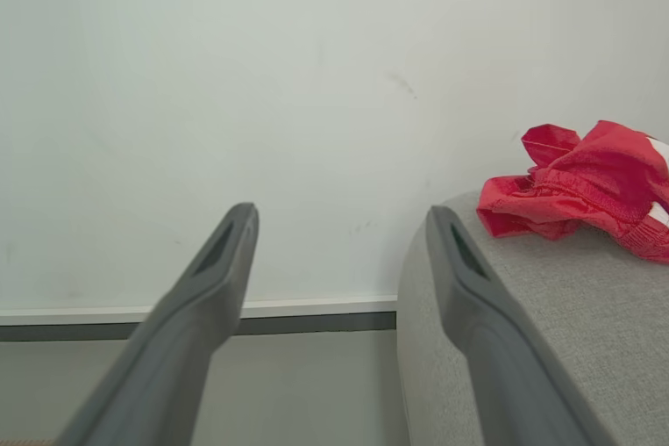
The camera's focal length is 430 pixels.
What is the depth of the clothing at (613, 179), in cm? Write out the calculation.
Actual size ~ 8.1 cm
Endpoints: (605, 230), (622, 126)
Size in pixels = sqrt((622 - 605)**2 + (230 - 126)**2) = 105 px
Depth = focal length * actual size / size in pixels = 430 * 8.1 / 105 = 33.2 cm
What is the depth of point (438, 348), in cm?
35.1
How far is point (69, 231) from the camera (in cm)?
66.0
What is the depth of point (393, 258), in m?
0.689
